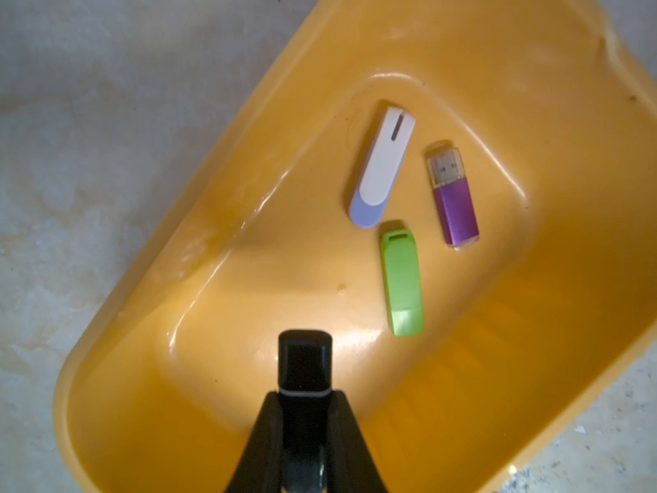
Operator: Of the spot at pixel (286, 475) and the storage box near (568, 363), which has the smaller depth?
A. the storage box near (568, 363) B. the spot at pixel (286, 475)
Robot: B.
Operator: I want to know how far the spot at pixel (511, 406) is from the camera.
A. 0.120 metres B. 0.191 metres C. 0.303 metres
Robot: A.
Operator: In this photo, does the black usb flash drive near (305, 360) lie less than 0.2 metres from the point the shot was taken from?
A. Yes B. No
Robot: A.
